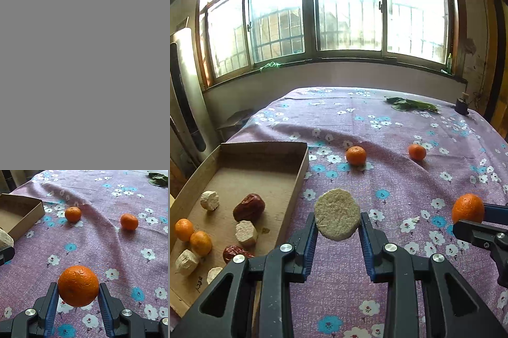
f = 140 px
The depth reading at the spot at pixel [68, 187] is 39 cm.
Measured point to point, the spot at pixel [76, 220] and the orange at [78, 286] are 20 cm apart.
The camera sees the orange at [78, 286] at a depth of 10 cm.
